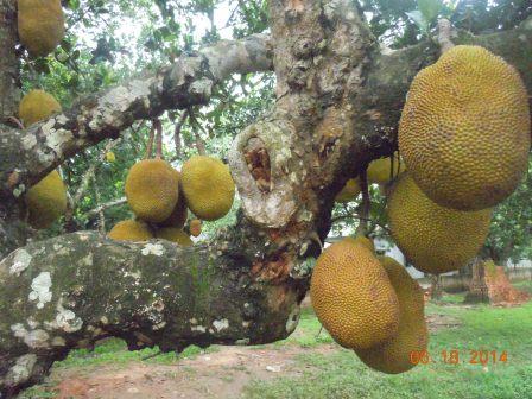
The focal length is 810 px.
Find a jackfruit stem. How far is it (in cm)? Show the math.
Location: (363, 206)
Opposite edges: (363, 235), (365, 169)
Size in pixels = √((365 − 363)² + (235 − 169)²) = 66 px
Actual size ≈ 21.5 cm
Depth = focal length × actual size ÷ size in pixels = 810 × 21.5 ÷ 66 = 263.9 cm
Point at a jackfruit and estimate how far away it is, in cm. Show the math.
Location: (407, 324)
Opposite edges: (393, 373), (407, 272)
Size in pixels = √((407 − 393)² + (373 − 272)²) = 102 px
Actual size ≈ 32.3 cm
Depth = focal length × actual size ÷ size in pixels = 810 × 32.3 ÷ 102 = 256.5 cm
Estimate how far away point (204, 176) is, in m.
3.513
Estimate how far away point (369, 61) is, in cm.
240.5
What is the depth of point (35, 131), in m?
2.897
